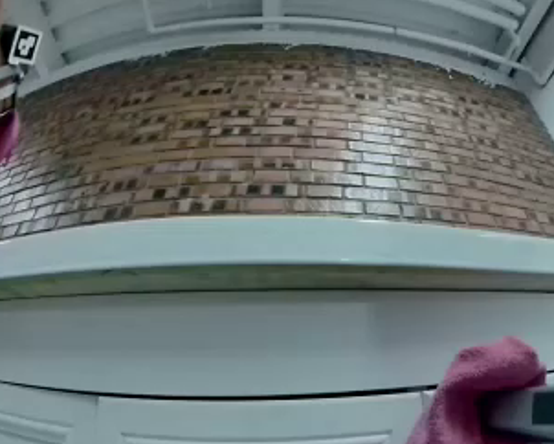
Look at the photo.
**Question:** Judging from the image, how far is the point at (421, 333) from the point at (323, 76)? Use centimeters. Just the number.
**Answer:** 142.7

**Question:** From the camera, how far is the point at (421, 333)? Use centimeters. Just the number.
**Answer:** 20.0

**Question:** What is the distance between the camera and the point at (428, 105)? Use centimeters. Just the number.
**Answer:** 121.7

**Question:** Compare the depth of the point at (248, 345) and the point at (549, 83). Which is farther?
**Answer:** point at (549, 83)

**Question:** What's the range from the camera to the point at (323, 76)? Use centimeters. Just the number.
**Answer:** 137.2

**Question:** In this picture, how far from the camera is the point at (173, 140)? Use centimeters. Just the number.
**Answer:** 119.3

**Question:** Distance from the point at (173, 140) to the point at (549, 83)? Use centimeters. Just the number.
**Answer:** 200.7

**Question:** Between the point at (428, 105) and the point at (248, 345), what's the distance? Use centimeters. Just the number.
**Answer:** 140.3

